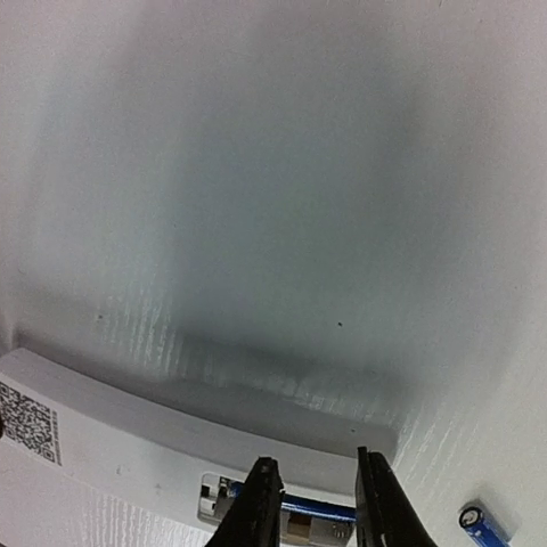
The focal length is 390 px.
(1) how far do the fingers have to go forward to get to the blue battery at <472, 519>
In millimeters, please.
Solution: 10 mm from the fingertips.
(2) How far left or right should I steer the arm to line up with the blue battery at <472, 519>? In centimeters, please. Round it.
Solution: Close to 6 cm right.
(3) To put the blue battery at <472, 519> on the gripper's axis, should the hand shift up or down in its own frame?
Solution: The gripper should go down.
